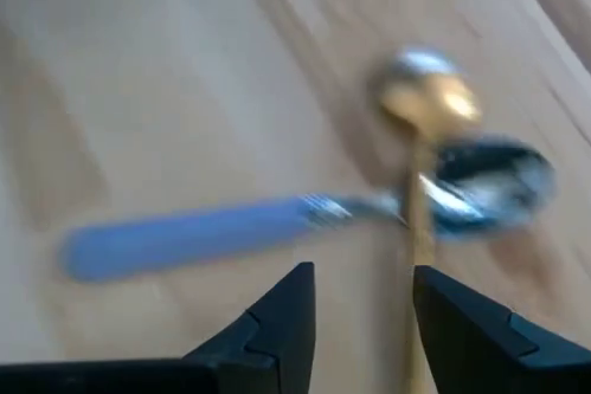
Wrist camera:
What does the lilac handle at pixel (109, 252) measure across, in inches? 0.7 inches.
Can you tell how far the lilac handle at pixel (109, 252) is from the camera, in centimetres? 13.5 centimetres.
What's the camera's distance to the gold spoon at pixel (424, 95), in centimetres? 13.8 centimetres.
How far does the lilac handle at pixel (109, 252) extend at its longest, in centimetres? 8.9 centimetres.
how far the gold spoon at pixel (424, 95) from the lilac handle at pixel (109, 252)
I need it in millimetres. 125 millimetres.
